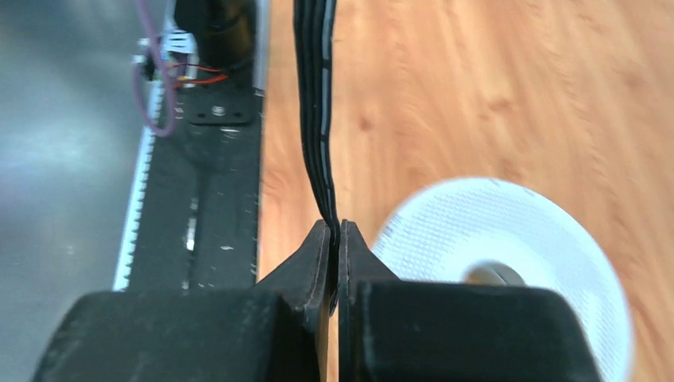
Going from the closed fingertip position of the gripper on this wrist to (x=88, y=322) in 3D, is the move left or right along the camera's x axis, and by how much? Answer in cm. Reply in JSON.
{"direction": "left", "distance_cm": 1.8}

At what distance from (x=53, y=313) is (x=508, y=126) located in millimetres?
501

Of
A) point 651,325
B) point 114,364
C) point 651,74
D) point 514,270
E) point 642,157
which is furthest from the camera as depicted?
point 651,74

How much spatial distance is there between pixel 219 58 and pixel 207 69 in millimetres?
29

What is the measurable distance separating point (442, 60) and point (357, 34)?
0.115 m

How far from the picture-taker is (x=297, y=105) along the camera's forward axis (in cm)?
41.1

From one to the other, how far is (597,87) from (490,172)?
0.200 m

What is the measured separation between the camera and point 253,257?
0.330 metres

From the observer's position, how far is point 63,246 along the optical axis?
32.6 cm

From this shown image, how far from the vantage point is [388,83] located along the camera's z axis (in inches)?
16.40

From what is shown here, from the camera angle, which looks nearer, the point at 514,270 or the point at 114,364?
the point at 114,364

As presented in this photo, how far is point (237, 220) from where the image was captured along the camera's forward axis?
1.123ft

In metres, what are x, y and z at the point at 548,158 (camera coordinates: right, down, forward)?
(0.244, -0.034, 0.384)

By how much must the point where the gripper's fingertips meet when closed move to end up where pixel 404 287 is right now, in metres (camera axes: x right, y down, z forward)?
(0.013, -0.008, -0.114)

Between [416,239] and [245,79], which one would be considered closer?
[416,239]

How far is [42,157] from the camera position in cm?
36.2

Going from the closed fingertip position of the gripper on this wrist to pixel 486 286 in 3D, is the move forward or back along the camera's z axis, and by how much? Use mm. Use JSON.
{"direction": "back", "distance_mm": 115}

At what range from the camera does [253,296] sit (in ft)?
0.112

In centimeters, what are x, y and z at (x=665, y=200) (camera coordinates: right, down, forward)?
(36.2, 1.3, 36.8)

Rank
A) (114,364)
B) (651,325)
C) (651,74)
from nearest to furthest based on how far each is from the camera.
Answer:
1. (114,364)
2. (651,325)
3. (651,74)

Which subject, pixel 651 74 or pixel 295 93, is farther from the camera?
pixel 651 74

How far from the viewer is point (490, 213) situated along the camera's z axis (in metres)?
0.285

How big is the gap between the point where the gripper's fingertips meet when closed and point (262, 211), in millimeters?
211

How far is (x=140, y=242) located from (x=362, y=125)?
0.855ft

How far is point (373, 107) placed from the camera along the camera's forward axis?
0.403 m

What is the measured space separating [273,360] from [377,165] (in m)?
0.344

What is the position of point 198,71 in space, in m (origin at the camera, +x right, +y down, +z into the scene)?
(-0.161, -0.140, 0.404)
